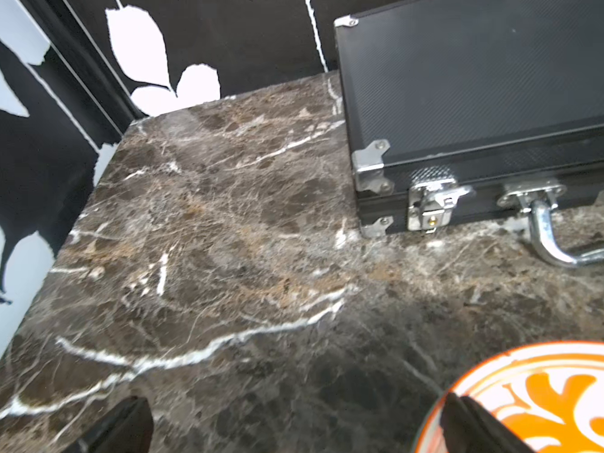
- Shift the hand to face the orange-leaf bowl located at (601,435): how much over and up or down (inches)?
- right: 4.0 inches and down: 0.5 inches
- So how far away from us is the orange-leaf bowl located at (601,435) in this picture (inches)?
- roughly 4.0 inches
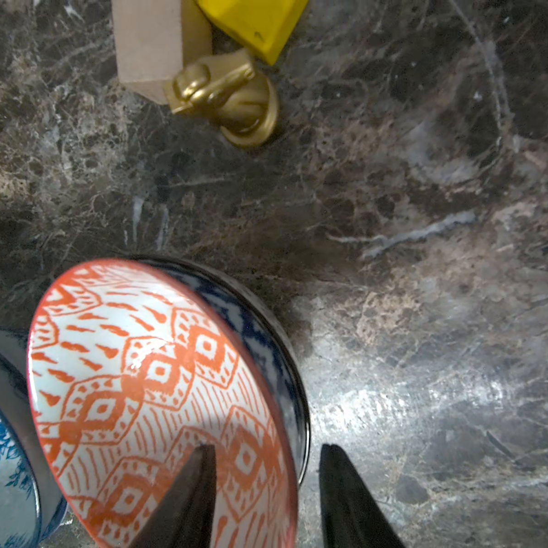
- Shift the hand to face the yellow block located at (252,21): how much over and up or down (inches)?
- left: 0.2 inches and up: 4.7 inches
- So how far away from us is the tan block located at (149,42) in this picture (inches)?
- roughly 4.8 inches
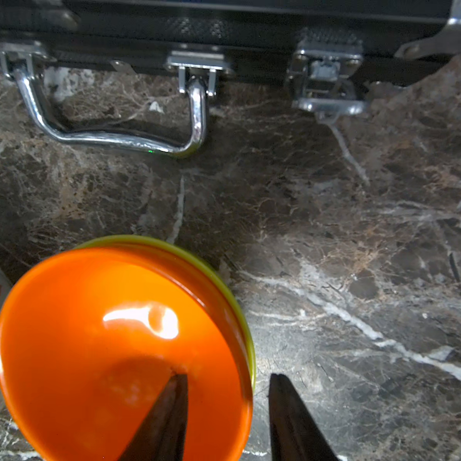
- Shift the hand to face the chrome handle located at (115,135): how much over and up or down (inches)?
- left: 2.6 inches and up: 2.7 inches
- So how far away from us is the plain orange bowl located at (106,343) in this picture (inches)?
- roughly 5.1 inches
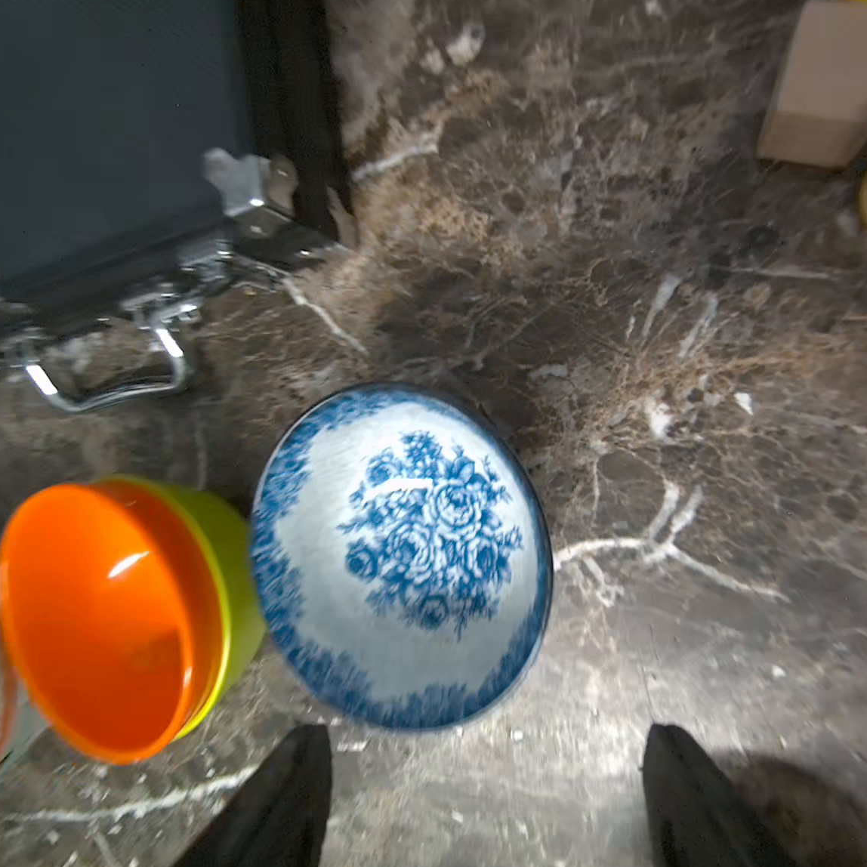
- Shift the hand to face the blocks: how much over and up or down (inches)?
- right: 4.0 inches and up: 4.4 inches
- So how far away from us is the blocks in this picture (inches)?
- roughly 5.9 inches
